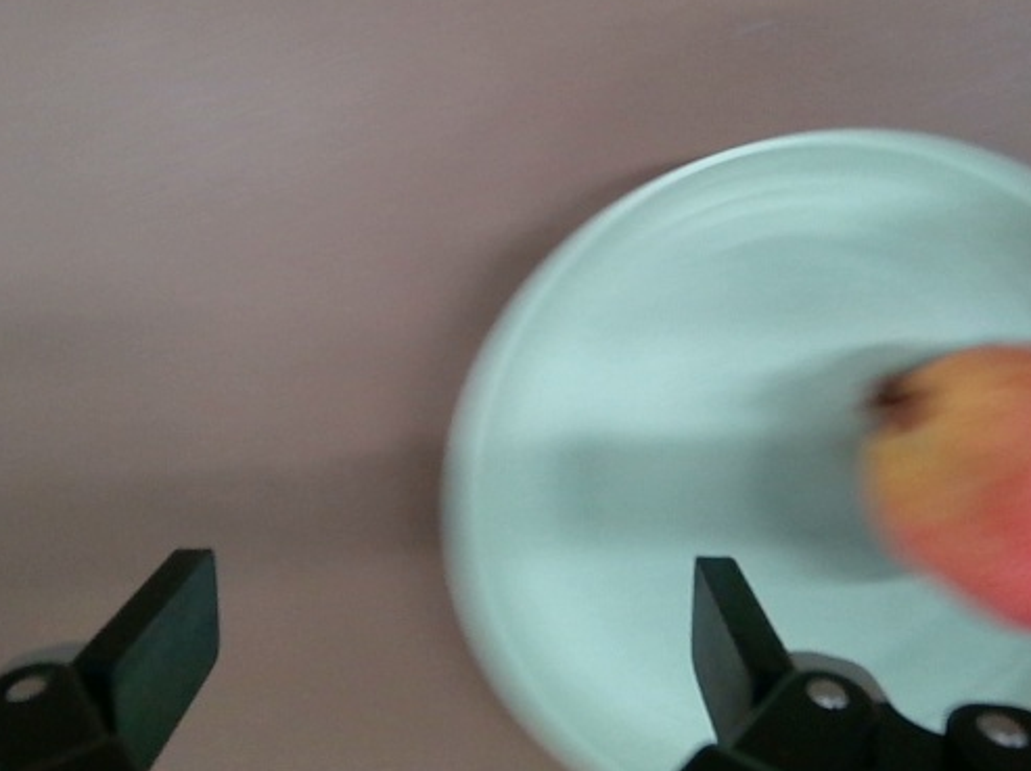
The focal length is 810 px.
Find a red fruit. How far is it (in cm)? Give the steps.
Position in the image: (1017, 487)
Endpoints: (1020, 347), (1020, 625)
Apparent span = 625 − 347 = 278 px
Real span ≈ 7.3 cm
Depth = focal length × real span ÷ apparent span = 810 × 7.3 ÷ 278 = 21.3 cm
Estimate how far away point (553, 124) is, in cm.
26.2
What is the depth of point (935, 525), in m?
0.21
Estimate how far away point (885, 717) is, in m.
0.10
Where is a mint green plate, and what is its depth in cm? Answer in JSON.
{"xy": [678, 400], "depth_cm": 26.5}
